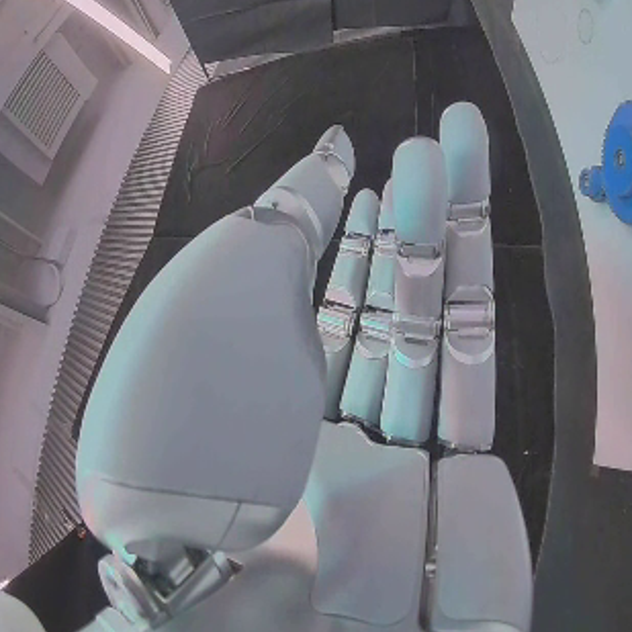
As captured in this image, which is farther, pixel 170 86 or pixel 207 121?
pixel 170 86

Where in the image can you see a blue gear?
[630, 160]

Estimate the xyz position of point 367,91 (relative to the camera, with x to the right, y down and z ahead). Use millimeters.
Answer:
(202, -640, 862)

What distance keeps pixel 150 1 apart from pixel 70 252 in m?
2.019

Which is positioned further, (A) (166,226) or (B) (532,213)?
(A) (166,226)

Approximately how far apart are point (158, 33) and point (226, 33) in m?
1.627

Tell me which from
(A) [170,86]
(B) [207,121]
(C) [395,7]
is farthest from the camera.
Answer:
(A) [170,86]

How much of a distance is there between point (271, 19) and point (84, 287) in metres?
1.332

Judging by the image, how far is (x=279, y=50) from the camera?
3.380 feet

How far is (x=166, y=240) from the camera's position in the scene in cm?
96.5

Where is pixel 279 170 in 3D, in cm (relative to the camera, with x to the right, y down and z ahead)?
(-12.1, -39.2, 87.9)

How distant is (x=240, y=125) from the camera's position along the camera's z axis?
1.012 m

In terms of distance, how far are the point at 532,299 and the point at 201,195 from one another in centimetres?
113.0

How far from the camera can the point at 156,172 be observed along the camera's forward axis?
1.134 m

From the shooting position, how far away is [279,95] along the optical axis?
3.253 feet

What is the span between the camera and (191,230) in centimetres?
93.7

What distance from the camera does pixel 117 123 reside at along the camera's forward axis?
1.391 meters

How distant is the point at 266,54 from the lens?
1059 mm
